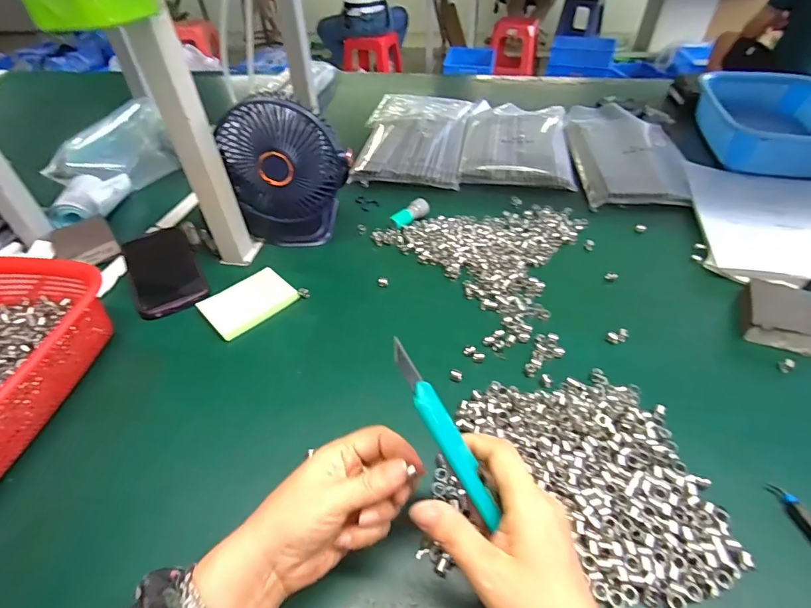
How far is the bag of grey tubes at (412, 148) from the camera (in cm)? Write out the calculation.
Endpoints: (351, 171), (460, 181)
Physical size ≈ 20.4 cm
Size in pixels = √((460 − 351)² + (181 − 171)²) = 109 px
Focal length ≈ 430 px
Depth = focal length × physical size ÷ size in pixels = 430 × 20.4 ÷ 109 = 80.5 cm
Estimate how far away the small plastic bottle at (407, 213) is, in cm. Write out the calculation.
Endpoints: (395, 225), (427, 202)
Physical size ≈ 5.7 cm
Size in pixels = √((427 − 395)² + (225 − 202)²) = 39 px
Depth = focal length × physical size ÷ size in pixels = 430 × 5.7 ÷ 39 = 62.8 cm
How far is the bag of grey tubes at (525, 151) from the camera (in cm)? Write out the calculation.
Endpoints: (459, 167), (572, 167)
Physical size ≈ 21.2 cm
Size in pixels = 572 − 459 = 113 px
Depth = focal length × physical size ÷ size in pixels = 430 × 21.2 ÷ 113 = 80.7 cm
